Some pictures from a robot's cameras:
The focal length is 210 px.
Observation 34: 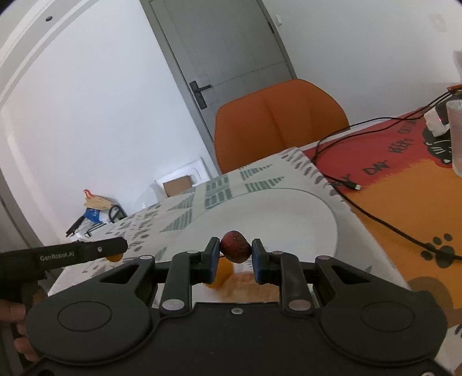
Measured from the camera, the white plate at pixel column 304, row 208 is 240 millimetres away.
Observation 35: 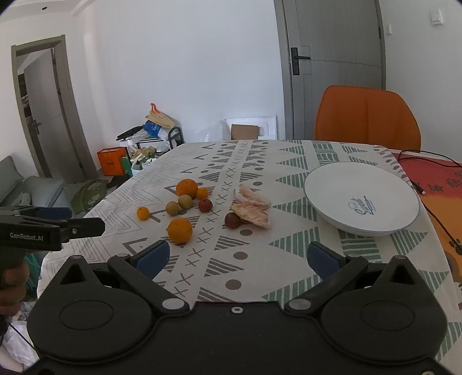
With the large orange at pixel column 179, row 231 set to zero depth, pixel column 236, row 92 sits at 1432 millimetres.
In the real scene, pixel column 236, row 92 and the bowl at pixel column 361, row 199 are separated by 1655 millimetres, point to point.
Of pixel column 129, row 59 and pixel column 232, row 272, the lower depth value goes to pixel column 232, row 272.
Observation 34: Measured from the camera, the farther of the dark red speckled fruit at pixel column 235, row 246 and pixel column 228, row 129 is pixel column 228, row 129.
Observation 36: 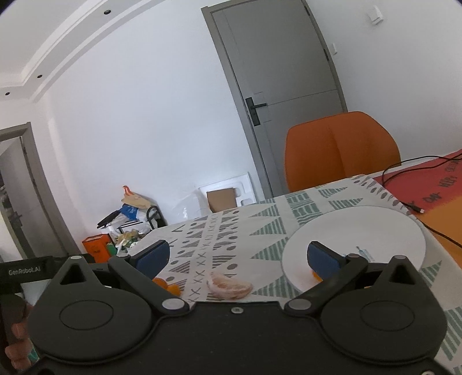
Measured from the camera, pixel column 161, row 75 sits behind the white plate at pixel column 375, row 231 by 1325 millimetres.
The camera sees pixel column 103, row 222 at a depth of 1847 millimetres.
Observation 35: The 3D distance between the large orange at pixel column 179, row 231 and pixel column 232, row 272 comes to 101 millimetres.
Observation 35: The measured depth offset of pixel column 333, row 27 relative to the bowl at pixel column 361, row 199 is 856 millimetres.
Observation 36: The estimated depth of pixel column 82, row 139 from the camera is 1864 millimetres.
